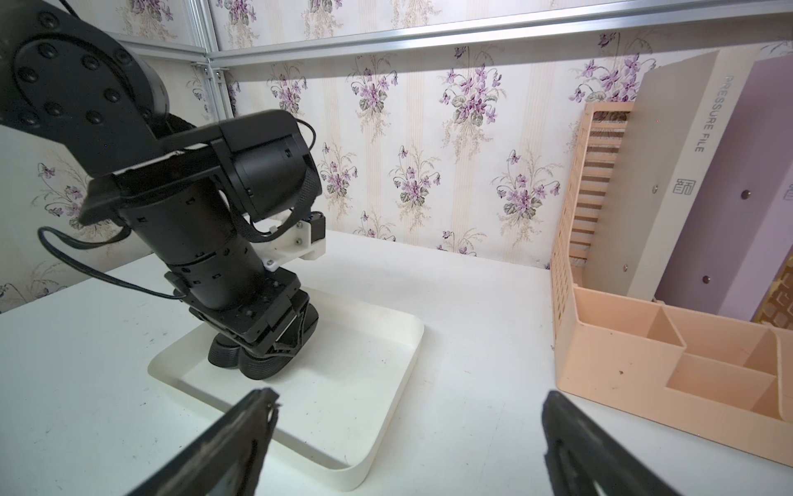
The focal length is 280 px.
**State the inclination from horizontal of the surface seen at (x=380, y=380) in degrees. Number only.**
1

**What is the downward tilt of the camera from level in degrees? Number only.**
25

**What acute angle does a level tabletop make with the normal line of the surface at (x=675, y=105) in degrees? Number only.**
1

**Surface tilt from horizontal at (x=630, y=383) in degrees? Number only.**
90

